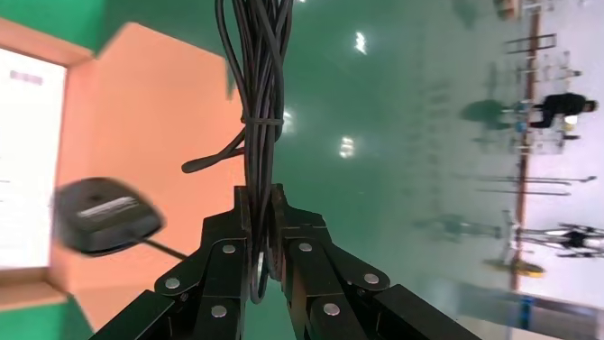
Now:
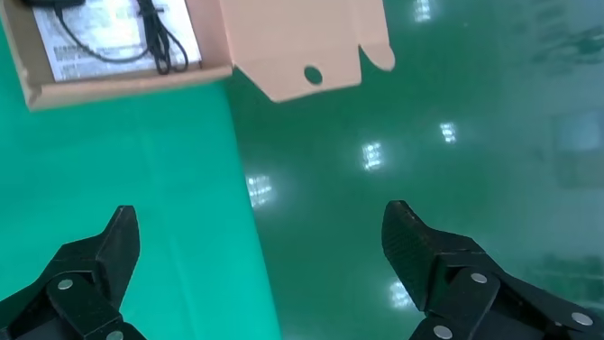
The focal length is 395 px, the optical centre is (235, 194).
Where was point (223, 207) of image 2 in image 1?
out of view
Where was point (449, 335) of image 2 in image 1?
on the gripper
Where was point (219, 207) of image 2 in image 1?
out of view
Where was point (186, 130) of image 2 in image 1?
[7, 336]
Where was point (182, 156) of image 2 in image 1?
out of view
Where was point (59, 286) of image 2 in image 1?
on the gripper
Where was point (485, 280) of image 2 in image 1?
on the gripper
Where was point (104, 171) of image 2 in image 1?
out of view
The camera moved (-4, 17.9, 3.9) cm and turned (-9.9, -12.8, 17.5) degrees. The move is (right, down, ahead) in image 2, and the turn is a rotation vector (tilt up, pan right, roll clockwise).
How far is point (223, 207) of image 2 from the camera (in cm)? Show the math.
Same point in image 1: out of view, so can't triangulate
Depth ≈ 42.0 cm
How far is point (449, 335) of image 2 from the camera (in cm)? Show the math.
Same point in image 1: it moves with the camera, so can't triangulate
Depth ≈ 7.9 cm
